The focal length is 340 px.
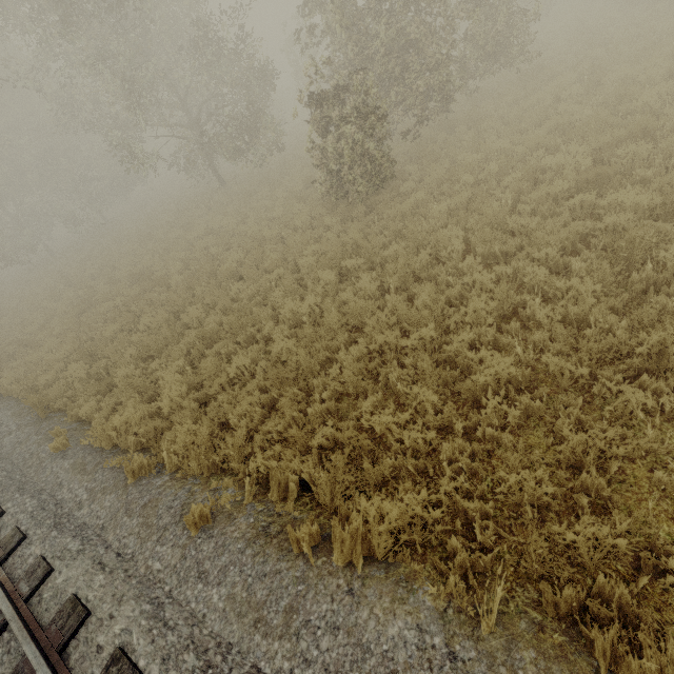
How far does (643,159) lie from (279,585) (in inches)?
411

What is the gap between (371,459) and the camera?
4.75 metres

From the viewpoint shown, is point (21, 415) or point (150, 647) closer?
point (150, 647)

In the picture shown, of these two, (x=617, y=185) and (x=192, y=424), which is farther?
(x=617, y=185)

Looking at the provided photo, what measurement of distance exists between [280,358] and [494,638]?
550 centimetres

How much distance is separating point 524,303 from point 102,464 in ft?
26.6

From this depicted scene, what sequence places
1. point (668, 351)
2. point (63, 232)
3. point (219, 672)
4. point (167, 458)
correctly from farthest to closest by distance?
point (63, 232)
point (167, 458)
point (668, 351)
point (219, 672)

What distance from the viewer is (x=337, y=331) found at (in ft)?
22.0

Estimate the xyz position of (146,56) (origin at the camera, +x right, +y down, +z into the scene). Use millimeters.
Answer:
(-9642, -14236, 17094)

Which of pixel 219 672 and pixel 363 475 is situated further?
pixel 363 475

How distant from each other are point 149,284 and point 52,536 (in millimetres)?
10239

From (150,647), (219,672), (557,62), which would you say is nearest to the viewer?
(219,672)

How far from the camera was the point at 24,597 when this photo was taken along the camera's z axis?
449 cm

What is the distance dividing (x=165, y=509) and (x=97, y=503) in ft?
5.21

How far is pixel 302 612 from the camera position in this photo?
3.33 meters

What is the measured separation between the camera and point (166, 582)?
13.4 ft

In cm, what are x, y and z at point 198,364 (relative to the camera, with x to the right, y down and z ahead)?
(-323, 65, 785)

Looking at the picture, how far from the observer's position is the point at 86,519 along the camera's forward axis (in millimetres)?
5379

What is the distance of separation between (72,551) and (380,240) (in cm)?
861

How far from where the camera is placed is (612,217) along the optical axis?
19.0ft

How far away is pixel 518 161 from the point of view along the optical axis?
956 cm

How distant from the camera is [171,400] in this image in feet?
24.6

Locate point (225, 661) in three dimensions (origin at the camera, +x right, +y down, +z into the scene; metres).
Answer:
(-1.07, 3.12, 3.23)
